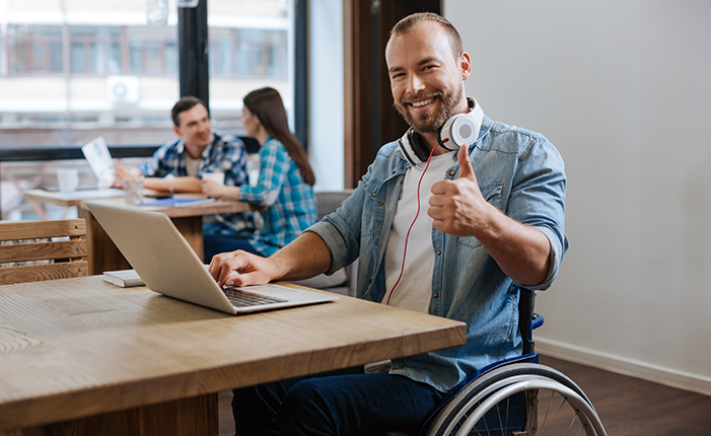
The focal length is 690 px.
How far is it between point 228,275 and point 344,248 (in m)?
0.36

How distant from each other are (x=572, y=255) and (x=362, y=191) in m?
1.81

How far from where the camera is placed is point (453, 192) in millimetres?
1068

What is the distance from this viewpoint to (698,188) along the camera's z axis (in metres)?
2.65

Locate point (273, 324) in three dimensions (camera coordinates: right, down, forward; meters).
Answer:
(-0.12, 0.15, 0.99)

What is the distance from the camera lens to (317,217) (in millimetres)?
3387

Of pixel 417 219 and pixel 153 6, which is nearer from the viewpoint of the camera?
pixel 417 219

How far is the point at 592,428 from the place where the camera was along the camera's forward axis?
4.26 feet

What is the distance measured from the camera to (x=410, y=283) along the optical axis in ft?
4.80

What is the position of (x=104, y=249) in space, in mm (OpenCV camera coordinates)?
(-1138, 145, 3115)

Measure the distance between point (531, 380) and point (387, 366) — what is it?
0.37 meters

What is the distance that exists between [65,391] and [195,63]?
4075mm

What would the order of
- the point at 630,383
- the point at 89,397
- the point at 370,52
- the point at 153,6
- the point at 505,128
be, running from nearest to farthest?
the point at 89,397 → the point at 505,128 → the point at 630,383 → the point at 153,6 → the point at 370,52

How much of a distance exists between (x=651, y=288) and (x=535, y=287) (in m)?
1.82

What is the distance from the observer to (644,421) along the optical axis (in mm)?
2395

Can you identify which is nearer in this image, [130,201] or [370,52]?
[130,201]

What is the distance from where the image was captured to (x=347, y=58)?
4.42m

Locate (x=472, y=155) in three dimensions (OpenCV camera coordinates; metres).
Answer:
(0.24, -0.13, 1.44)

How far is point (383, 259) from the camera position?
1526 mm

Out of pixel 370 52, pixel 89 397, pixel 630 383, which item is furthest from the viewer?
pixel 370 52

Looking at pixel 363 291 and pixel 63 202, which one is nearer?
pixel 363 291

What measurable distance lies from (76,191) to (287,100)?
1.80 meters

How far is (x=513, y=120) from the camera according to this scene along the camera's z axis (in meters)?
3.36
